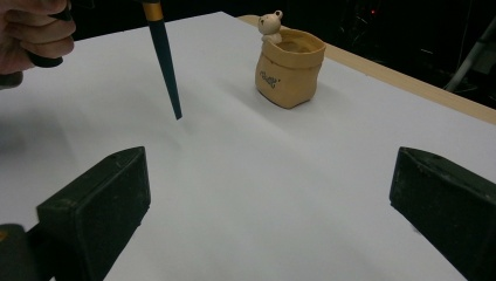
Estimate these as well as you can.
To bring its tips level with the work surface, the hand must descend 111 mm.
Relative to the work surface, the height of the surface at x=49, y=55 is 94 mm.
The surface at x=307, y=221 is 0 mm above the work surface.
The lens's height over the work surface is 193 mm.
